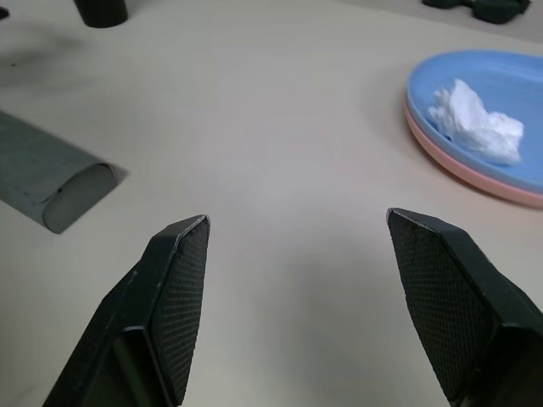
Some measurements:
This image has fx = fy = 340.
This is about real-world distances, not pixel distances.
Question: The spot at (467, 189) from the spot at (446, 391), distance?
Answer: The distance is about 22.0 centimeters.

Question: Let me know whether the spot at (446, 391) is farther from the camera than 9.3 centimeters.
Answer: no

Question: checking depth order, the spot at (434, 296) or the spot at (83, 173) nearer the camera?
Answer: The spot at (434, 296).

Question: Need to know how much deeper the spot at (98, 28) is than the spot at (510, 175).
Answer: Roughly 23.7 centimeters farther from the camera.

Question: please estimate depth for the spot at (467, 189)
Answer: Maybe 25.3 centimeters.

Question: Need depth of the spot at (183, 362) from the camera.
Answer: Approximately 7.3 centimeters.

